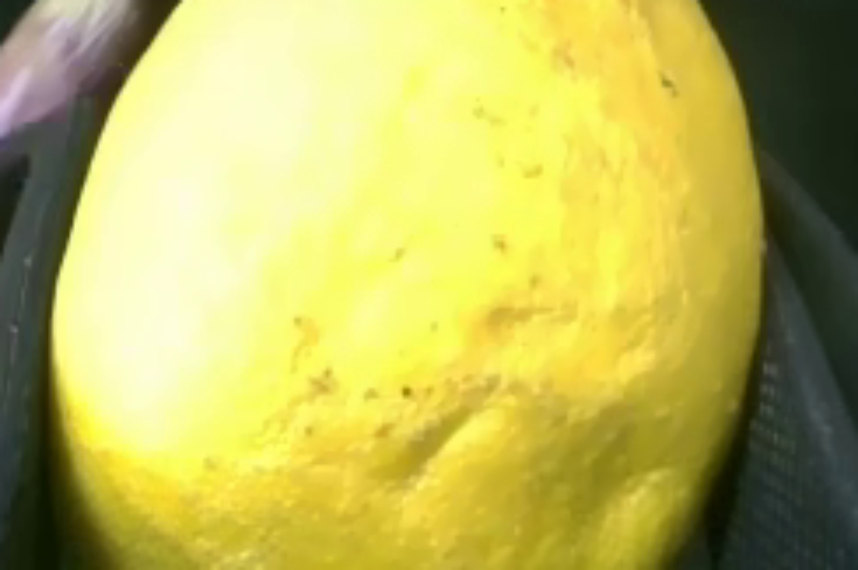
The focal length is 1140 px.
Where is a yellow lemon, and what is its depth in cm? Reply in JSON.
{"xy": [393, 278], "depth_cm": 9.1}
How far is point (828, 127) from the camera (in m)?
0.229
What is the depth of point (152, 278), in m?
0.096
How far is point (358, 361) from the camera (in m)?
0.090
